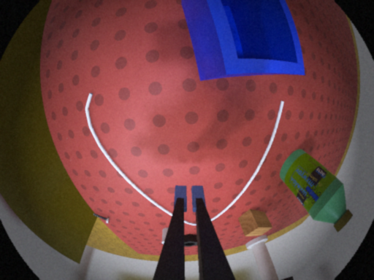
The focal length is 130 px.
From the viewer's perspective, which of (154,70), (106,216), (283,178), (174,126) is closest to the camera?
(154,70)

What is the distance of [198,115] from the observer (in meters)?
0.124

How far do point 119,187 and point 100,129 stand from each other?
0.301ft

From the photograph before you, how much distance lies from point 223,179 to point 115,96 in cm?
16.8

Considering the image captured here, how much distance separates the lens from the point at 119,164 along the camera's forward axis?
144mm

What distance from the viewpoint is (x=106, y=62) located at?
94 millimetres

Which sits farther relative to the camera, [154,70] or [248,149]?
[248,149]

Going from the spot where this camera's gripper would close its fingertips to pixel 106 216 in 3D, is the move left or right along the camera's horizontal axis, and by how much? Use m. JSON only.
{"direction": "left", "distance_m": 0.175}

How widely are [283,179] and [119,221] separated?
328 mm

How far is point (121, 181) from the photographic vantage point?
0.155 metres

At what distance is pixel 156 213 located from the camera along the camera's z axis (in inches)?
7.40

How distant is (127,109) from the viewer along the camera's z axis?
0.117 metres

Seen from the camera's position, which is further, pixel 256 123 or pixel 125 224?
pixel 125 224

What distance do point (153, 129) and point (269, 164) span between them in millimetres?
169

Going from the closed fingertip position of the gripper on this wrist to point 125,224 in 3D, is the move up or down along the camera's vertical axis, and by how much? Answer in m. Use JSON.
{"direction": "down", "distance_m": 0.136}

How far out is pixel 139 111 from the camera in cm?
11.9

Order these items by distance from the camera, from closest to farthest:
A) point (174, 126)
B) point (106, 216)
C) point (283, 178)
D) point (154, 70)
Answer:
point (154, 70)
point (174, 126)
point (283, 178)
point (106, 216)

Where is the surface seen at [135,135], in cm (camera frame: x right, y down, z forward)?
(-5.6, -0.4, 12.9)

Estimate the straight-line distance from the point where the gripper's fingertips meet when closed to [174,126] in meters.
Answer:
0.063

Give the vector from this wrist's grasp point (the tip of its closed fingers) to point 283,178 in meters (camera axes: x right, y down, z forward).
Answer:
(0.158, 0.018, 0.044)

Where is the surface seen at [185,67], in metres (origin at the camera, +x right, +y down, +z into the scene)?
(-0.001, -0.068, 0.104)

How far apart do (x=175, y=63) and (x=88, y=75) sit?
3.83 inches

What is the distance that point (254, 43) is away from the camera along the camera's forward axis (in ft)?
0.238

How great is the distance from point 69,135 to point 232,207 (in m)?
0.286

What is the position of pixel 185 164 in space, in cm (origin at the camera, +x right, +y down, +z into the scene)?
(-0.2, 2.9, 14.8)

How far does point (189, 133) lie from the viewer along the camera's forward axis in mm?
132

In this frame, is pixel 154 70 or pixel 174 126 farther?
pixel 174 126
